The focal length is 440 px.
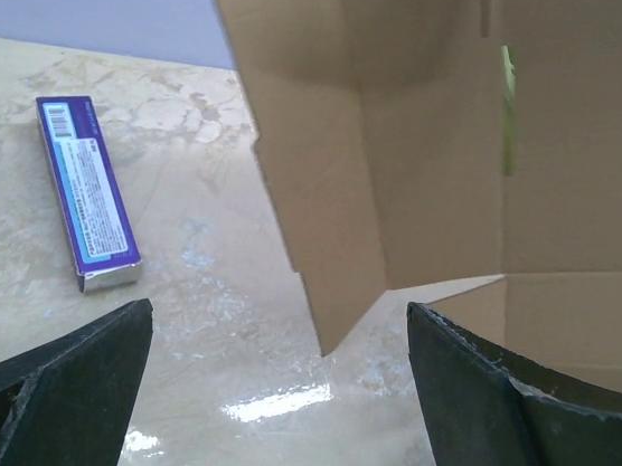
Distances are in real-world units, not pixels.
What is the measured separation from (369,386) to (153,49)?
46.7 cm

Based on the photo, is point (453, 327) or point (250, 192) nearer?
point (453, 327)

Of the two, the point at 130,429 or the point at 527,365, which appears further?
the point at 130,429

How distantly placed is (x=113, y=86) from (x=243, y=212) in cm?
20.9

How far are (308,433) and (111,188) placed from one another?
277 millimetres

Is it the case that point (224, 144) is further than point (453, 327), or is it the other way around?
point (224, 144)

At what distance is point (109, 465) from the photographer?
0.367 ft

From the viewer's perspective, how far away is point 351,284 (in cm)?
21.6

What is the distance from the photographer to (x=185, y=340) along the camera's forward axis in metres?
0.378

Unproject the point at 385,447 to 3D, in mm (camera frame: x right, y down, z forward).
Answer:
(70, 202, 407)

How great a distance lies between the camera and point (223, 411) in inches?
14.21

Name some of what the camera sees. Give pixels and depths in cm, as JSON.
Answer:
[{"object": "purple carton", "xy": [87, 190], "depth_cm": 36.7}]

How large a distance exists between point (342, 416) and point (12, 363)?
36.0cm

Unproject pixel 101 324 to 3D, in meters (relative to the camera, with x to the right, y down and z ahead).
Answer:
(-0.056, 0.025, 0.115)

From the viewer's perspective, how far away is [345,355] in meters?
0.439

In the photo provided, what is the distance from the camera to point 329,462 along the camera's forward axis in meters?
0.378

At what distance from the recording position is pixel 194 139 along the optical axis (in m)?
0.501

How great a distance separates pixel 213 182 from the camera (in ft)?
1.577
